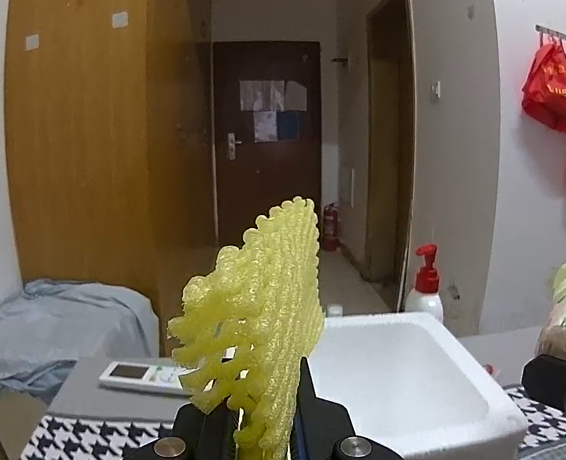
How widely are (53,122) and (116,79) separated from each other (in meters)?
0.284

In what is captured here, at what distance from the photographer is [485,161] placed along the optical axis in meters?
1.424

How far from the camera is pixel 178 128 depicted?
193.8 cm

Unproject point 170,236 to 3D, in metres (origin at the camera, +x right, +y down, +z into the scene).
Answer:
(-0.490, 0.024, 1.713)

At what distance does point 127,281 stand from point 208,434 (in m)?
1.451

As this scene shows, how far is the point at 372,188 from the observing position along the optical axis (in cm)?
287.5

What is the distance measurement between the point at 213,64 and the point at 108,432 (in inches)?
147.91

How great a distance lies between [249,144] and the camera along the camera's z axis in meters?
3.821

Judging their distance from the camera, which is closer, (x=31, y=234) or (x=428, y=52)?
(x=31, y=234)

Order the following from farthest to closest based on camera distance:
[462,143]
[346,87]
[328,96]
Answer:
[328,96], [346,87], [462,143]

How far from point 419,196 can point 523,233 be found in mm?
755

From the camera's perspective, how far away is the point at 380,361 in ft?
1.080

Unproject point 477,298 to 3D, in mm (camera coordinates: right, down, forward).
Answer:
(799, 264, 1486)

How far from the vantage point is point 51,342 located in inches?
40.37

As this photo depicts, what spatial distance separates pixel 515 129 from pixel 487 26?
424 mm

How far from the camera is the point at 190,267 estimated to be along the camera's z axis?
2.210 m

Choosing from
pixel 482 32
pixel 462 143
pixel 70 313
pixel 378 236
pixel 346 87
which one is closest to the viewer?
pixel 70 313

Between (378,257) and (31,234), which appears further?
(378,257)

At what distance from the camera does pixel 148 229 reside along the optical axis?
4.513 ft

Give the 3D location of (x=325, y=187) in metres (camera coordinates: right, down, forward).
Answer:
(0.428, -0.426, 3.970)

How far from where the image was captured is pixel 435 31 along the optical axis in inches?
67.21

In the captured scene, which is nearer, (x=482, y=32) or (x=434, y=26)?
(x=482, y=32)

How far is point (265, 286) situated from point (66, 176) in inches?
57.29
